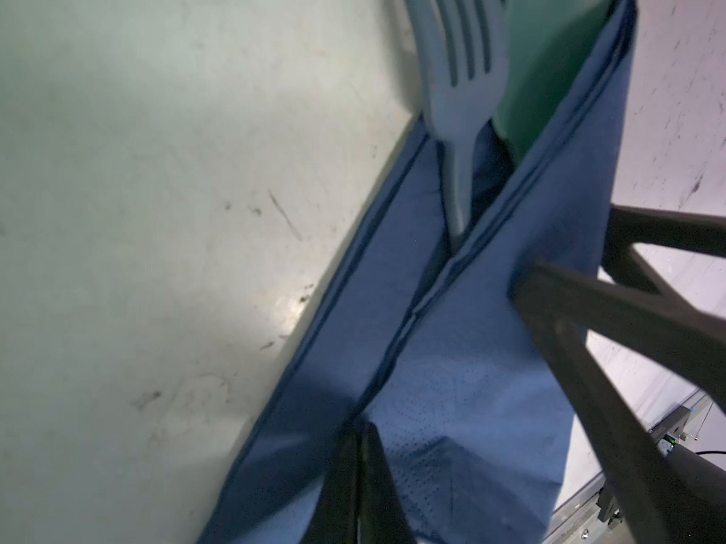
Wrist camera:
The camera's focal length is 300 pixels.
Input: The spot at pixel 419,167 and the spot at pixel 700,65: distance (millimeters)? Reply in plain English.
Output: Between the spot at pixel 419,167 and the spot at pixel 700,65, the distance is 180 mm.
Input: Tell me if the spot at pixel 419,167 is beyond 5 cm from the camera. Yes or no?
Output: yes
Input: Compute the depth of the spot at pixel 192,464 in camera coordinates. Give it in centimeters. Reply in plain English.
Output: Measured from the camera, the spot at pixel 192,464 is 7.6 cm away.
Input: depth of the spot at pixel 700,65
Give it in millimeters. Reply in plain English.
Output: Measured from the camera, the spot at pixel 700,65 is 149 mm away.
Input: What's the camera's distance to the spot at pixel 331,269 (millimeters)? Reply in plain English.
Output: From the viewpoint of this photo, the spot at pixel 331,269 is 79 mm away.
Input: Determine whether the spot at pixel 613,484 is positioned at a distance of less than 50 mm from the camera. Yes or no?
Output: no
